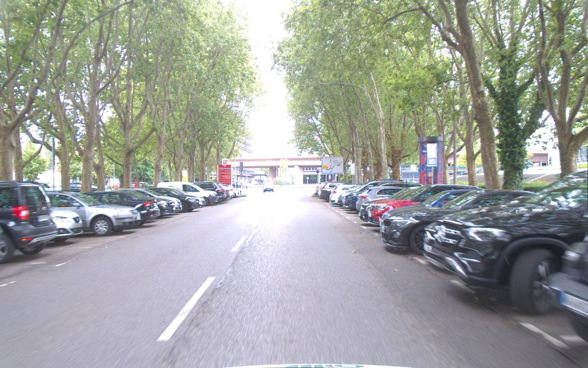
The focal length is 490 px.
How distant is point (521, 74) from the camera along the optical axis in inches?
1543

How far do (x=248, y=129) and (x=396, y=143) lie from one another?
24.5 metres

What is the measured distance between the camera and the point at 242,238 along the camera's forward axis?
13.6 meters

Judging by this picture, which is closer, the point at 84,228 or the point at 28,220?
the point at 28,220

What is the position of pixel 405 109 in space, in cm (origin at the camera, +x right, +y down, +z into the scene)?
(597, -378, 2763)

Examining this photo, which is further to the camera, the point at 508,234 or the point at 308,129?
the point at 308,129

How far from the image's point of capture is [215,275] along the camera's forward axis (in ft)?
26.8

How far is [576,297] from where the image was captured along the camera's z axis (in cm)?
404

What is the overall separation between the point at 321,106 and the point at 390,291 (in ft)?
189

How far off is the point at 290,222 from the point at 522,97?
88.4 feet

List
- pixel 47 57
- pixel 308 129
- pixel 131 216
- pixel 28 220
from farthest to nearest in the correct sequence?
1. pixel 308 129
2. pixel 47 57
3. pixel 131 216
4. pixel 28 220

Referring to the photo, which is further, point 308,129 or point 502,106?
point 308,129

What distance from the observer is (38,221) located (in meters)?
10.8

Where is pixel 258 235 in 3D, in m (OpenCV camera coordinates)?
(-1.18, 1.52, 14.41)

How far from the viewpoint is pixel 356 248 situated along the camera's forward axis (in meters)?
11.7

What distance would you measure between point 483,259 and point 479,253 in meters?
0.09

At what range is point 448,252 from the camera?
266 inches

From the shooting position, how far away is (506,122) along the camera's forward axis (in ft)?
107

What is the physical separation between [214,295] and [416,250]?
218 inches

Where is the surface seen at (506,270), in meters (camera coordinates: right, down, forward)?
(2.69, 1.10, 6.39)

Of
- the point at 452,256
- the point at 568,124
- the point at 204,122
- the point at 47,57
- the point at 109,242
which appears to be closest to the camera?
the point at 452,256

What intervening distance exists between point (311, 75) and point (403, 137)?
2616 cm

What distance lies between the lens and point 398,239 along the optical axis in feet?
35.9
